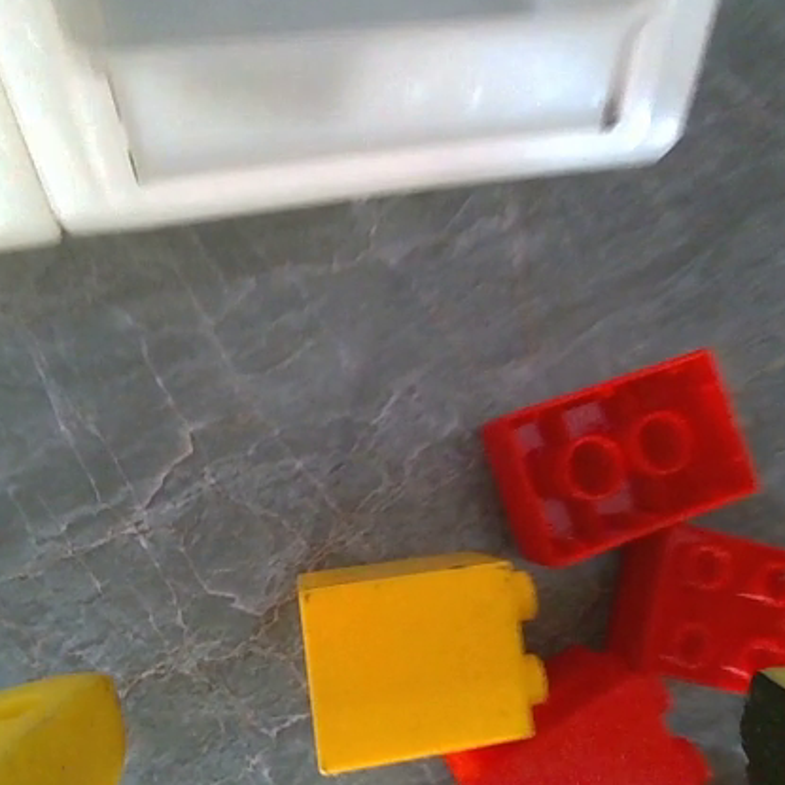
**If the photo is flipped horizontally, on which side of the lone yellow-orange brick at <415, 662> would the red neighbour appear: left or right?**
Left

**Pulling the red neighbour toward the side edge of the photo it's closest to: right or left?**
Right

